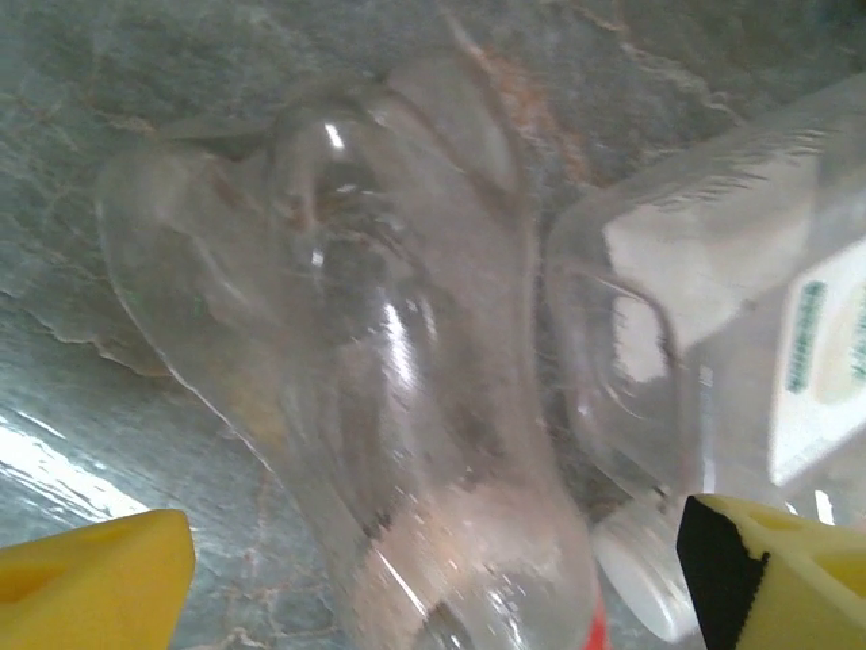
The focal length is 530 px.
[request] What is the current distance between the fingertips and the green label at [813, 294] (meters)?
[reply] around 0.091 m
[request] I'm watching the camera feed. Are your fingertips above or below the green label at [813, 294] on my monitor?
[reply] below
